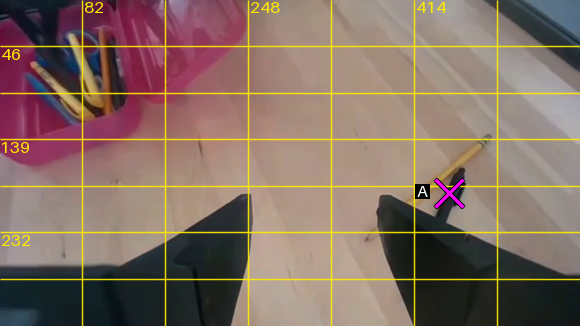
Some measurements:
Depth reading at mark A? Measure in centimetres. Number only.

28.1

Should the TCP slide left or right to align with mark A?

right

